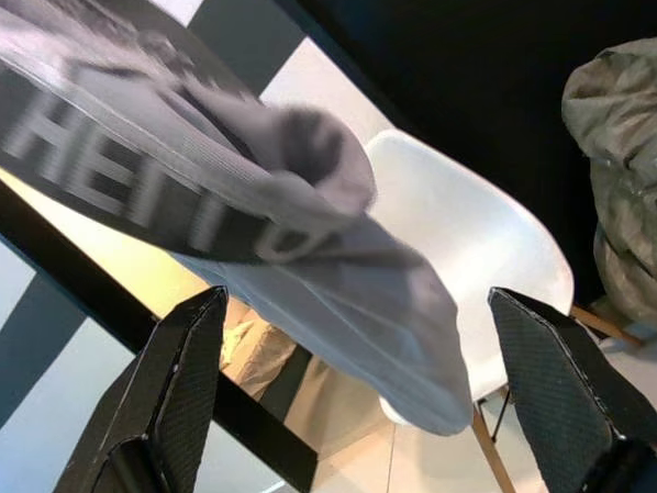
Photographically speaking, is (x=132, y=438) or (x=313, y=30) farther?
(x=313, y=30)

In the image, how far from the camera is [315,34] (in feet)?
3.14

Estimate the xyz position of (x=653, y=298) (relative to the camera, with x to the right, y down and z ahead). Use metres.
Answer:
(0.615, 0.098, 0.842)

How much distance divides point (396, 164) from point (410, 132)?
80mm

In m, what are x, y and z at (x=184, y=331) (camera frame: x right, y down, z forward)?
(-0.029, 0.017, 0.089)

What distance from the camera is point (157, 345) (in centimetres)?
8.6

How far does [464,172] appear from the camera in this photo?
2.950 feet

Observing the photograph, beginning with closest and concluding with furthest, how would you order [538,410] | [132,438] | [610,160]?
[132,438]
[538,410]
[610,160]

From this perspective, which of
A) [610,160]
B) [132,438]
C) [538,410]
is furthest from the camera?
[610,160]

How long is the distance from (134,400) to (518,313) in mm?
83

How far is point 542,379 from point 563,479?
0.02 m

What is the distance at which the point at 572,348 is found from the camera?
85 millimetres

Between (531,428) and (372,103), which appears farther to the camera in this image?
(372,103)

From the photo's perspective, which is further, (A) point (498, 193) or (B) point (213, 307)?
(A) point (498, 193)

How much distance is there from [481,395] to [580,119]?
55.2 cm

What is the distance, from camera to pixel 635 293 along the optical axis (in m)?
0.87

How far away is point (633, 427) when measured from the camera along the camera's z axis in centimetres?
6.9

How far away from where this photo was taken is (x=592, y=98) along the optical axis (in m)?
0.82

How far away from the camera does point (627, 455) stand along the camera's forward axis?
6.8 centimetres

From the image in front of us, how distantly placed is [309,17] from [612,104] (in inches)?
24.58

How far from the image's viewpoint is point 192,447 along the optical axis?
8.3 centimetres

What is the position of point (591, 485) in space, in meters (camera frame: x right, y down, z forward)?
(0.044, 0.040, 0.075)

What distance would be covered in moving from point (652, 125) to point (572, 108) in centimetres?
13.8
